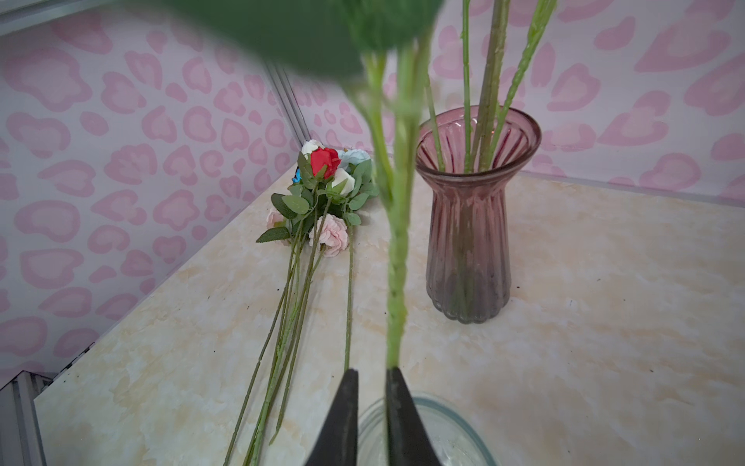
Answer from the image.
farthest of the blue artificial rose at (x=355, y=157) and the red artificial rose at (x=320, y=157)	blue artificial rose
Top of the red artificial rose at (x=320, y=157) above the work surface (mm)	115
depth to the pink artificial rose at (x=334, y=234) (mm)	443
